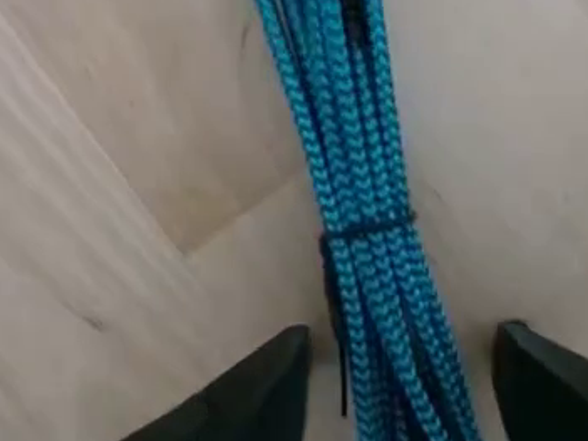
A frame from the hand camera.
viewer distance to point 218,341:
109 millimetres
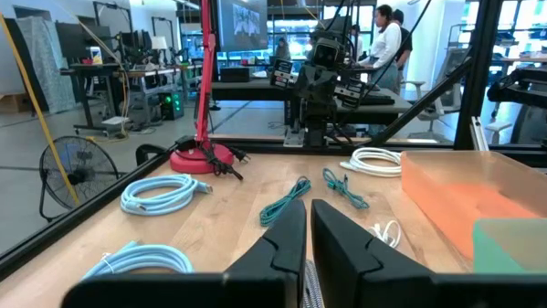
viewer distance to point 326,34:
624 millimetres
